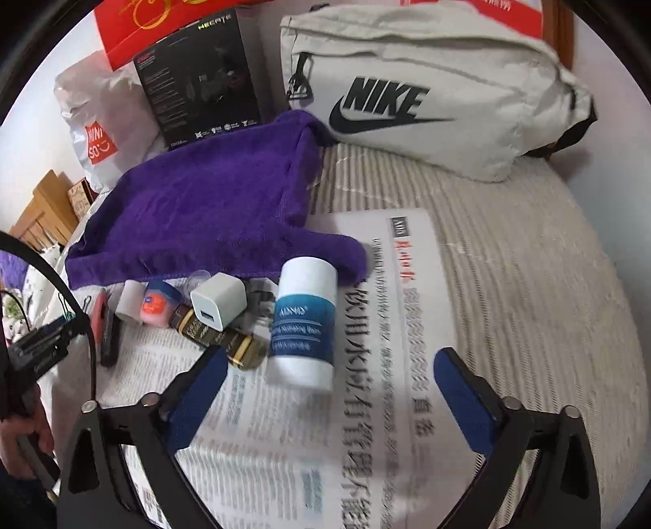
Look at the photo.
the blue label seen at x=304, y=320 width, estimated: 32 millimetres
the grey Nike bag seen at x=442, y=85 distance from viewpoint: 171 millimetres
